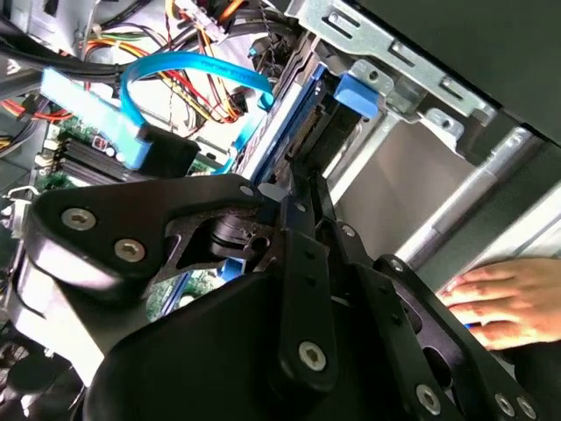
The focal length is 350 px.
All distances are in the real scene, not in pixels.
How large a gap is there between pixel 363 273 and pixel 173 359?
5.9 cm

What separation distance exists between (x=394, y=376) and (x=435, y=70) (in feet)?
0.321

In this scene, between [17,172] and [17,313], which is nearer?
[17,313]

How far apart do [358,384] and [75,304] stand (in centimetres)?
5.8

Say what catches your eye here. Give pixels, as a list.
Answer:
- flat blue cable (192,66)

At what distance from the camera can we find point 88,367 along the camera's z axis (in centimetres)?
6.3

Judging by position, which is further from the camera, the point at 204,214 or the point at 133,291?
the point at 204,214

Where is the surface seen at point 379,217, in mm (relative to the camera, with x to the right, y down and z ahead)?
(68, 6, 233)

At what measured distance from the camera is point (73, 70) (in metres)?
0.206

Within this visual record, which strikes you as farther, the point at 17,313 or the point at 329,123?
the point at 329,123

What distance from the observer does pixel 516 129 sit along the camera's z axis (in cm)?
12.8

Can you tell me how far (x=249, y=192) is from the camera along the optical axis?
11.5 centimetres

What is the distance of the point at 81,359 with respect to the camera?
6.4 cm

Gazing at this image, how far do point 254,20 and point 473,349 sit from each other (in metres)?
0.191

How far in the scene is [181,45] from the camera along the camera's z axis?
0.695ft

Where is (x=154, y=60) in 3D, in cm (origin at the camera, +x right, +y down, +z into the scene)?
(-5.1, -6.0, 14.0)

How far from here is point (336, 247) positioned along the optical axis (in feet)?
0.392

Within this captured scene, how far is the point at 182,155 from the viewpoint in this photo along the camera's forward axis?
0.097 metres
